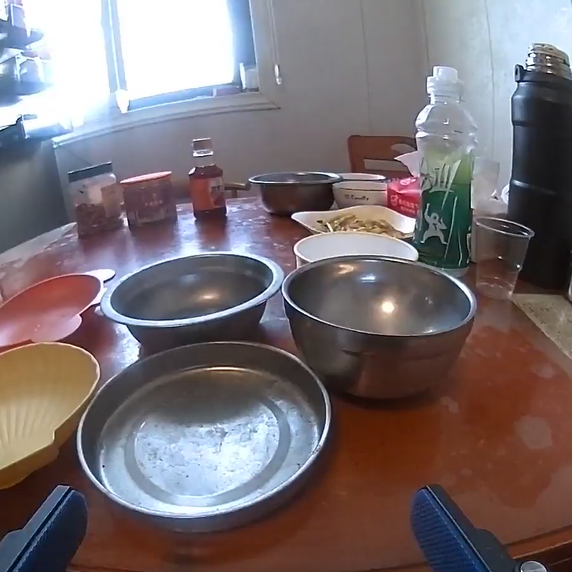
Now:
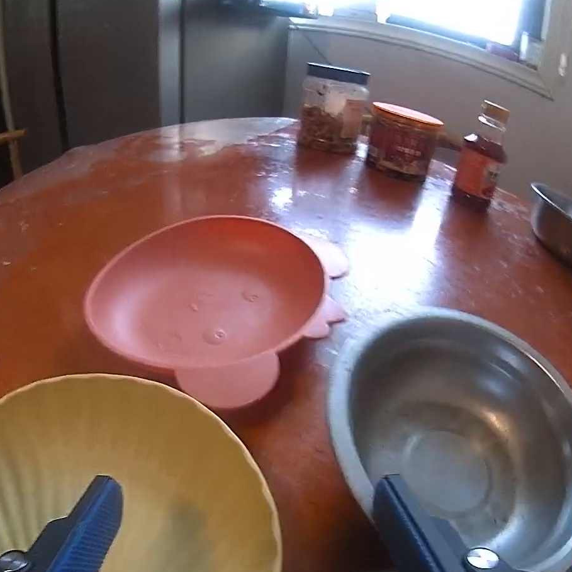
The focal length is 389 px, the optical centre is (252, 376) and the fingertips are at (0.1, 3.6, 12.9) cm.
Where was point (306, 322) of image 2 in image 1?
[92, 300]
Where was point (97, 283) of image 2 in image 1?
out of view
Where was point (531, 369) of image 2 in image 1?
[226, 260]
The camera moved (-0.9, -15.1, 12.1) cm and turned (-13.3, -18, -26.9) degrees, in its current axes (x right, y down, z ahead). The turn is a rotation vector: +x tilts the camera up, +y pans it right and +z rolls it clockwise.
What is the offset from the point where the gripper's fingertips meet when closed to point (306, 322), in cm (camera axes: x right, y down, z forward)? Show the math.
Same point in image 1: (92, 300)
Lens distortion: too large to triangulate
Depth ≈ 20.0 cm
Right of the camera = (x − centre x) × depth ÷ focal length = (306 − 252) × 20.0 ÷ 389 = 2.8 cm
Down from the camera = (y − centre y) × depth ÷ focal length = (322 − 376) × 20.0 ÷ 389 = -2.8 cm
From the fingertips = (right, down, depth) − fingertips = (2.8, -2.8, 20.0) − (0.1, 3.6, 12.9) = (2.7, -6.4, 7.1) cm
Between the fingers? no
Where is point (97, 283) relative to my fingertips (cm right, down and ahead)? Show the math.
Same point in image 1: out of view, so can't triangulate
Depth ≈ 21.5 cm
Right of the camera ≈ -9.3 cm
Down from the camera ≈ -5.6 cm
From the fingertips = (right, down, depth) − fingertips = (-9.3, -5.6, 21.5) − (0.1, 3.6, 12.9) = (-9.4, -9.2, 8.6) cm
Between the fingers? no
